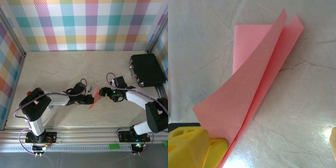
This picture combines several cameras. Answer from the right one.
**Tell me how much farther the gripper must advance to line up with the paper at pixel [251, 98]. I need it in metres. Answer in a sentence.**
The paper at pixel [251, 98] lies ahead of the gripper tips, along the gripper axis, by 0.039 m.

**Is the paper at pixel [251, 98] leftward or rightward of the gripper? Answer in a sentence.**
The paper at pixel [251, 98] lies to the gripper's left.

